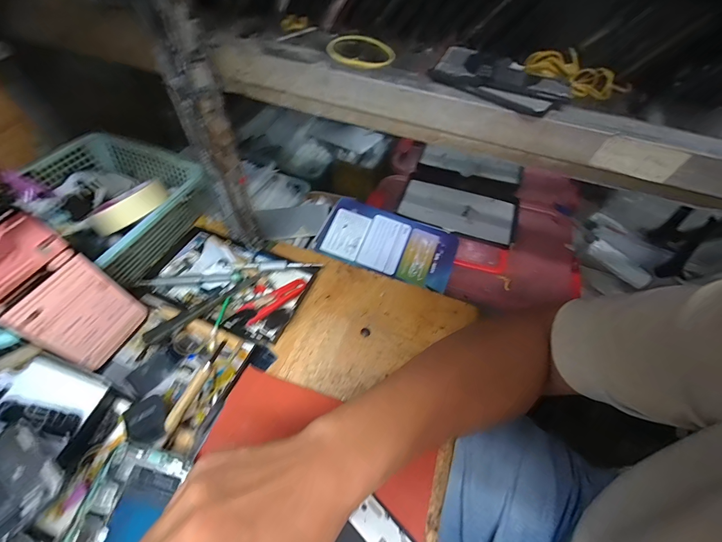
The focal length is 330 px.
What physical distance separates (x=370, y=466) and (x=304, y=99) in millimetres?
282

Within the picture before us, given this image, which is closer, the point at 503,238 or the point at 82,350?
the point at 82,350

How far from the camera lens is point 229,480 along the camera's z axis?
18.8cm

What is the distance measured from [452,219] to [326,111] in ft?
0.980

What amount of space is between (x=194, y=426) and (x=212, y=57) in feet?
1.054

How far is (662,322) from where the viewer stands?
238mm

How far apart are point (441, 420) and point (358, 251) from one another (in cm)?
24.9

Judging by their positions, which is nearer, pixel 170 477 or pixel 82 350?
pixel 170 477

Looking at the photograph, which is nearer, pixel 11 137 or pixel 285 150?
pixel 11 137

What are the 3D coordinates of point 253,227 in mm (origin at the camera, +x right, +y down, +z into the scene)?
(-138, -56, 419)

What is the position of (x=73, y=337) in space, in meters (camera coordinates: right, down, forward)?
(-0.266, 0.061, 0.303)

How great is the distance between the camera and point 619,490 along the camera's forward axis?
281mm

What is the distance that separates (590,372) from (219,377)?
335 mm

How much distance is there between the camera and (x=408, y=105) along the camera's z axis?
0.817 feet

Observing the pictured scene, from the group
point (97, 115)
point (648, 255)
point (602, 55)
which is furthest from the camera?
point (97, 115)

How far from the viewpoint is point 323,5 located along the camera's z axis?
0.278 metres

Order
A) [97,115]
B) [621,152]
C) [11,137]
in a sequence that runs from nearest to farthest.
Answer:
1. [621,152]
2. [11,137]
3. [97,115]

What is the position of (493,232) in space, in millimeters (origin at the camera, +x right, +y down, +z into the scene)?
(198, -58, 492)

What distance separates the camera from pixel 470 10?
0.815 ft

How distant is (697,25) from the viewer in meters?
0.218

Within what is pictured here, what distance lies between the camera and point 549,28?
0.250 metres

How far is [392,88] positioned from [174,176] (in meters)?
0.331

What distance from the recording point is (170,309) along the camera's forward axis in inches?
14.23
